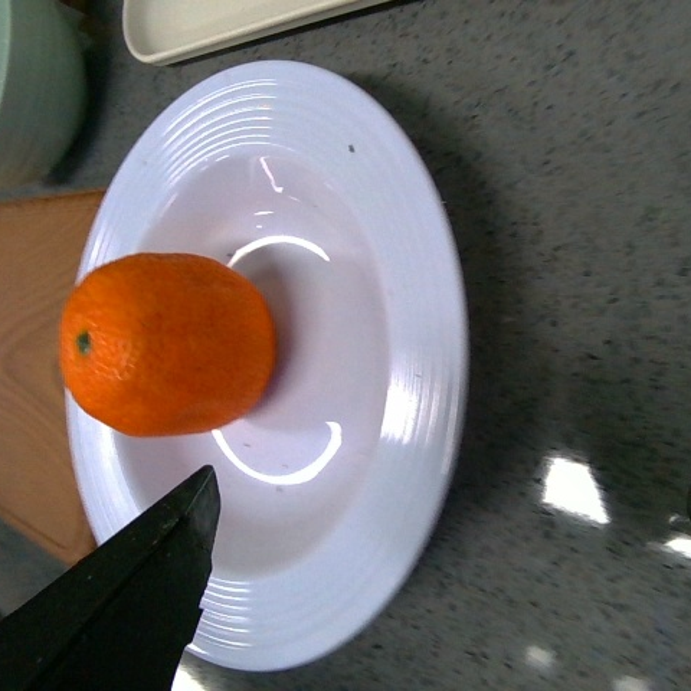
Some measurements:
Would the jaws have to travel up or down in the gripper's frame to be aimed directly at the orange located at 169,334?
down
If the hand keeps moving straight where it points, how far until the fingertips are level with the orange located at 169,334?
about 0.092 m
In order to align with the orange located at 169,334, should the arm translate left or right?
left
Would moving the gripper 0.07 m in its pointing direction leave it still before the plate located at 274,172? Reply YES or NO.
YES
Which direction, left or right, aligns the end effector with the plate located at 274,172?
left
